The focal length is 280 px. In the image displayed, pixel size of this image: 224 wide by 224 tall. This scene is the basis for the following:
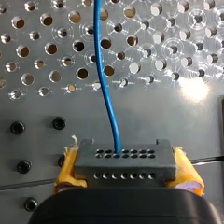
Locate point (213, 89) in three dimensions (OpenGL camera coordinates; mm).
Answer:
(79, 18, -219)

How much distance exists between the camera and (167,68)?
21.5cm

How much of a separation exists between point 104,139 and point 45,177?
5.5cm

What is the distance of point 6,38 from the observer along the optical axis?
20.6 cm

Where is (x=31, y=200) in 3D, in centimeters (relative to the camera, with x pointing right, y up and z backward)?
(-6.2, -6.8, -21.8)

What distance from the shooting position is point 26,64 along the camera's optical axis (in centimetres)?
20.8

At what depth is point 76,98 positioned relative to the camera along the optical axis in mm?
213

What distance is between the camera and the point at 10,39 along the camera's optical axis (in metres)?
0.21

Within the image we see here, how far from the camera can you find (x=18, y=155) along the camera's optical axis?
0.707ft

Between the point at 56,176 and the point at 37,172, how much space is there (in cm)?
1.4

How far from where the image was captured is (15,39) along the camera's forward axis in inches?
8.09

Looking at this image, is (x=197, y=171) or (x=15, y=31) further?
(x=197, y=171)

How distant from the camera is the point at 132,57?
21.2cm

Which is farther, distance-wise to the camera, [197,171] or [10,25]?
[197,171]

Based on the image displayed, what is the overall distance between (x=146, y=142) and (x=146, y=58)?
6.5cm

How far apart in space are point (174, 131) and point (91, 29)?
0.10 m
